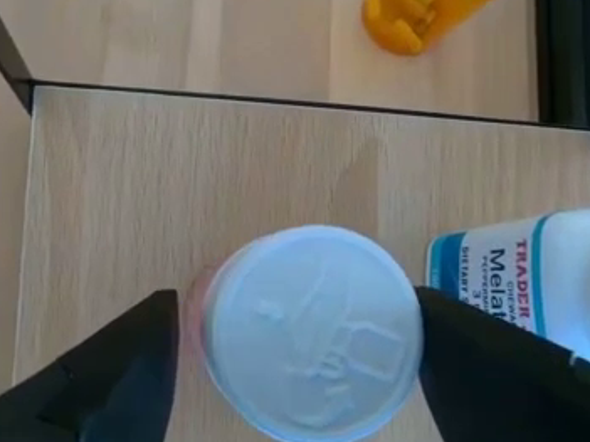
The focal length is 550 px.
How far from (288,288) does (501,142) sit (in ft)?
0.442

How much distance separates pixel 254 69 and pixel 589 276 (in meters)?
0.149

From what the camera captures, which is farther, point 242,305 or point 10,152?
point 10,152

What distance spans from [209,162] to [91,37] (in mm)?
84

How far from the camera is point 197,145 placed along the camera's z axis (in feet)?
0.554

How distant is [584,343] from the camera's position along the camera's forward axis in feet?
0.382

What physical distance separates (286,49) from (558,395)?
18.7cm

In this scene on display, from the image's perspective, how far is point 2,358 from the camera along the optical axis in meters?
0.181

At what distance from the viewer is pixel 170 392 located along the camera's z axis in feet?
0.320

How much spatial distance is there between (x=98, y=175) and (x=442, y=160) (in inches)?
4.46

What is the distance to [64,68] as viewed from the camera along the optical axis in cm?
20.2

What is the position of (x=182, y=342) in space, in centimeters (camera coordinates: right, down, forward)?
(-3.4, 3.6, 15.9)

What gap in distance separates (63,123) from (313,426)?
0.388 ft

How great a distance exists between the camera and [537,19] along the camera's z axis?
26.1cm

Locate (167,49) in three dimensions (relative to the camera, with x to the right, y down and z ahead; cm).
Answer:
(-5.1, -6.8, 21.4)

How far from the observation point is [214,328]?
0.088m

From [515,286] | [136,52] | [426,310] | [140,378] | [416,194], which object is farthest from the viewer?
[136,52]

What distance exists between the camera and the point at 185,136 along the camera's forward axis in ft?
0.552

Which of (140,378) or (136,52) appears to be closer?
(140,378)

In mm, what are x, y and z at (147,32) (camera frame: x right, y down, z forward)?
(-59, -75, 213)

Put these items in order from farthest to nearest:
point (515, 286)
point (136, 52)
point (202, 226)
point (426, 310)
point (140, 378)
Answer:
point (136, 52)
point (202, 226)
point (515, 286)
point (426, 310)
point (140, 378)

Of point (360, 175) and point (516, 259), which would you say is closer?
point (516, 259)

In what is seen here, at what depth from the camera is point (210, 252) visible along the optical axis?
164mm
